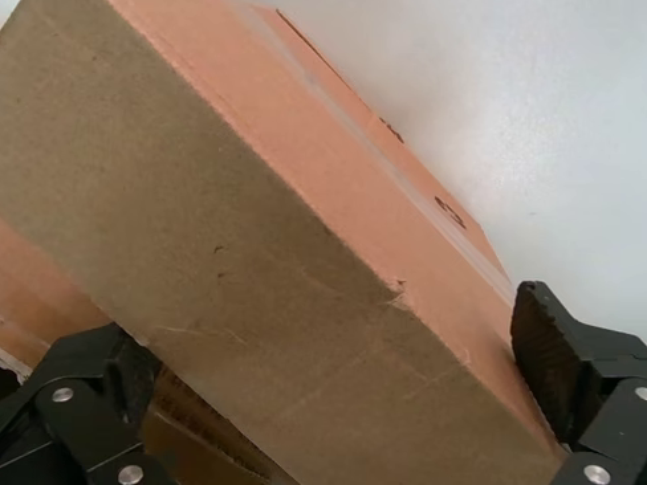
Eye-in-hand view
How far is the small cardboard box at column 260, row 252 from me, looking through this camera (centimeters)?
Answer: 11.7 centimeters.
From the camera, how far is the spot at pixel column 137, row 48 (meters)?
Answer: 0.104 meters.
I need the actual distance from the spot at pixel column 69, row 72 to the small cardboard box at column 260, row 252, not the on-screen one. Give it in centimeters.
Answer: 4.9 centimeters.
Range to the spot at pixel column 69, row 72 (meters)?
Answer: 0.106 meters.
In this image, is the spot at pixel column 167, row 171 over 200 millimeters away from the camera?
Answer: No.
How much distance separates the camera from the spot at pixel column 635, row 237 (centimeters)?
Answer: 38.5 centimeters.
